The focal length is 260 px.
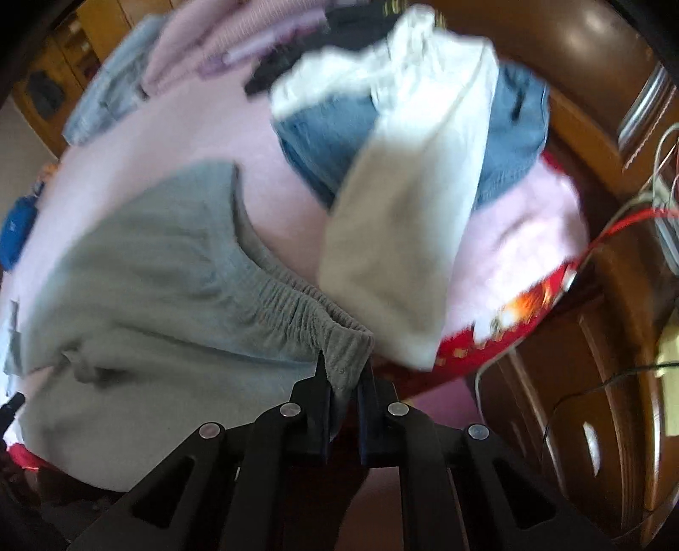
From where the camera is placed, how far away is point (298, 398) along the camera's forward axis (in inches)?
3.36

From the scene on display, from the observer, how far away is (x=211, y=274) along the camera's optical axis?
182 millimetres

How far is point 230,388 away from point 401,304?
130 mm

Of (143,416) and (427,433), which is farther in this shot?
(143,416)

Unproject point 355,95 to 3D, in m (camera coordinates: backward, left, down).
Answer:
(-0.199, -0.013, -0.189)

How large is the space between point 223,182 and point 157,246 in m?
0.089

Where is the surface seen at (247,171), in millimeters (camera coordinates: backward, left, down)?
(-237, 99, -126)

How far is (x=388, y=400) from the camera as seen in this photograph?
82 millimetres

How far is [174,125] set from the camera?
0.325 meters

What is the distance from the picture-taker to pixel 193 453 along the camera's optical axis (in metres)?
0.053

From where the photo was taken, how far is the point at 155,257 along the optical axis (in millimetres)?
198

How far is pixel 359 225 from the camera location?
15.4 centimetres

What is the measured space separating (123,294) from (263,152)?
0.685 feet

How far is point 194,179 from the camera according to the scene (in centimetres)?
22.1

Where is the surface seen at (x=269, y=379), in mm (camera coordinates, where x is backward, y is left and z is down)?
(-160, 48, 57)

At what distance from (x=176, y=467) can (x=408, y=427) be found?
0.218ft

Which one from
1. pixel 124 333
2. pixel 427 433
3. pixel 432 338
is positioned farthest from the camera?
pixel 124 333

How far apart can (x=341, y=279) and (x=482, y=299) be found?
104 mm

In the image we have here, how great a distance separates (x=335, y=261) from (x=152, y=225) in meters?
0.206

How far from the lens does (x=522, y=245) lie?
170 millimetres

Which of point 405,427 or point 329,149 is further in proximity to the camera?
point 329,149

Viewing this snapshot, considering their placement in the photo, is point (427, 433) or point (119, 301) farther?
point (119, 301)

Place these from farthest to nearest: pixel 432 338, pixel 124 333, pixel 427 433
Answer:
pixel 124 333, pixel 432 338, pixel 427 433
